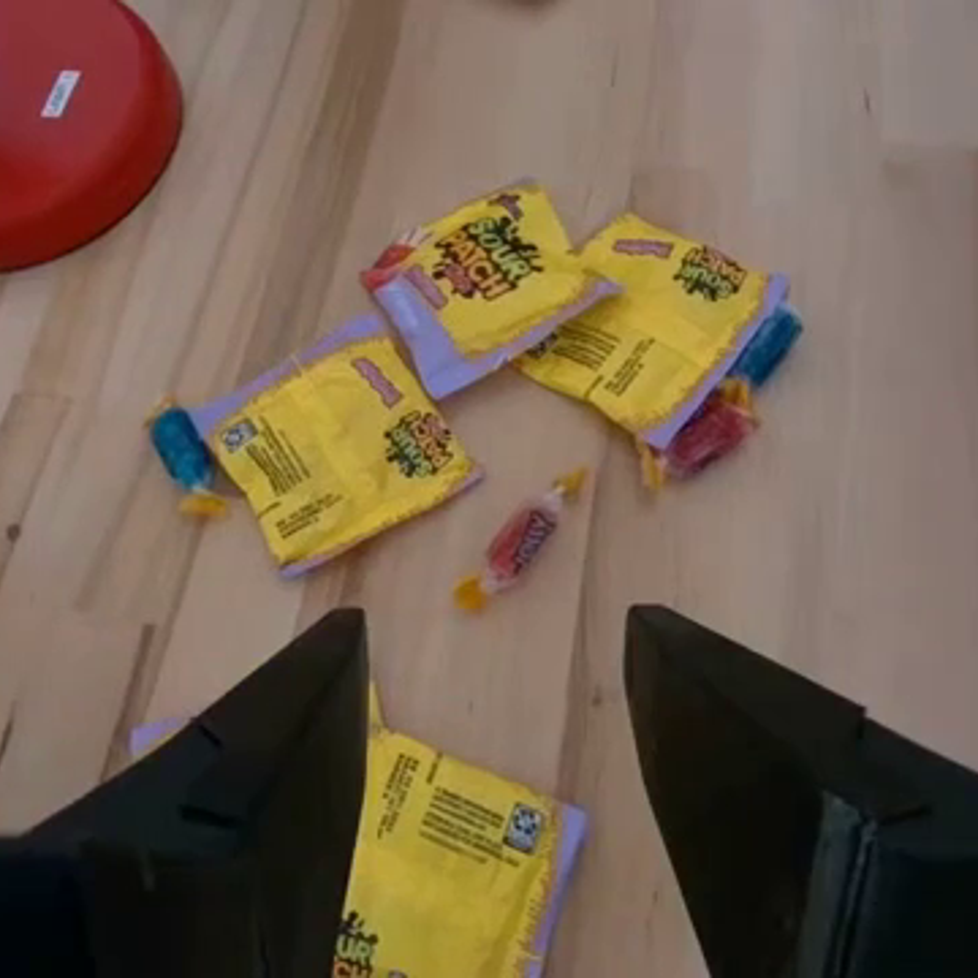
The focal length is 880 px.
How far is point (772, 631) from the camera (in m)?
0.278
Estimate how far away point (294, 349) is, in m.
0.342
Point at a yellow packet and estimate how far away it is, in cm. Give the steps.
Location: (335, 446)
Edge pixels: (246, 495), (424, 396)
Size in the image = sqrt((424 - 246)**2 + (495 - 396)**2) = 204 px
Physical size ~ 7.2 cm
Depth = focal length * physical size / size in the image = 880 * 7.2 / 204 = 31.1 cm
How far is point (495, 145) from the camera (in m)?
0.366
